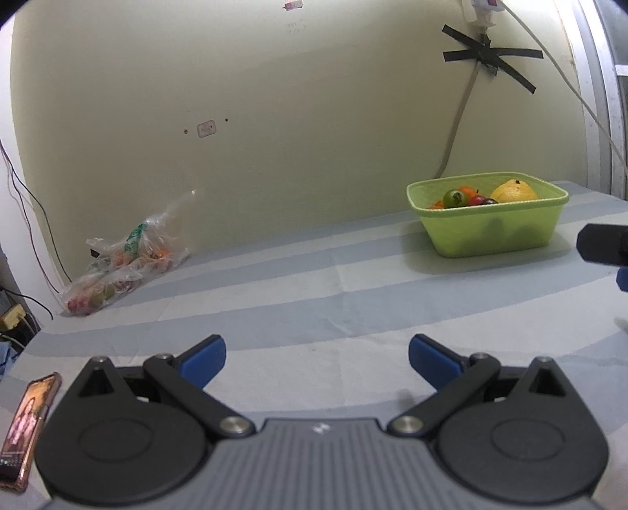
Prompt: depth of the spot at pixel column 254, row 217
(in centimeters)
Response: 49.6

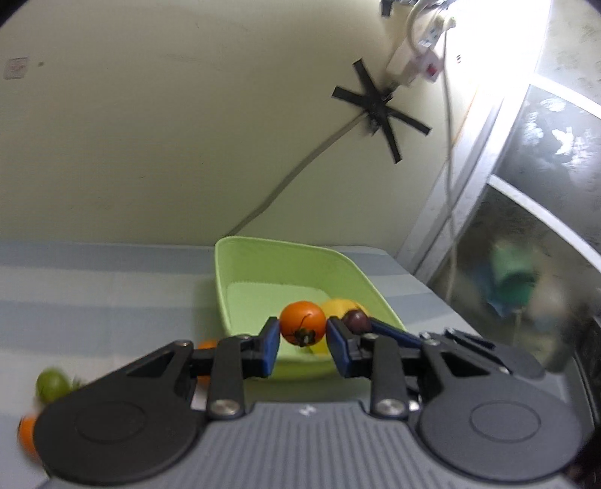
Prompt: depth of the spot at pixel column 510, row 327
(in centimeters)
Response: 48.0

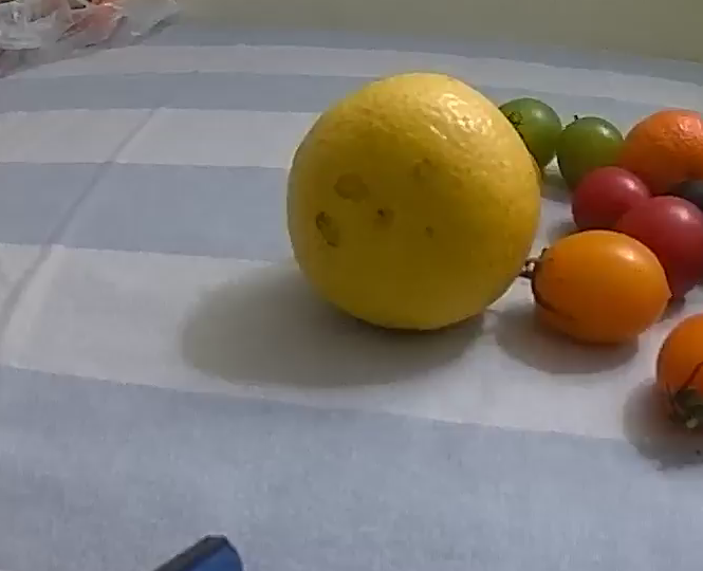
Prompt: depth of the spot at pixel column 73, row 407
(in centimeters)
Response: 19.8

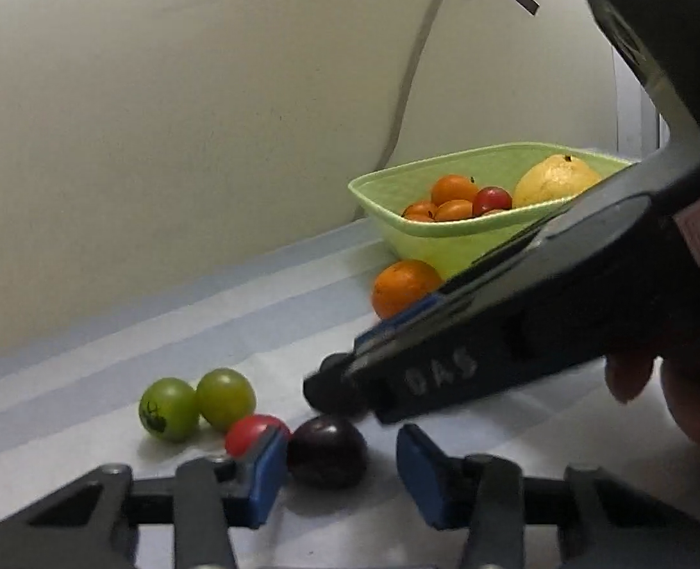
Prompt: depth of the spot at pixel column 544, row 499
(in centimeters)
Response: 8.5

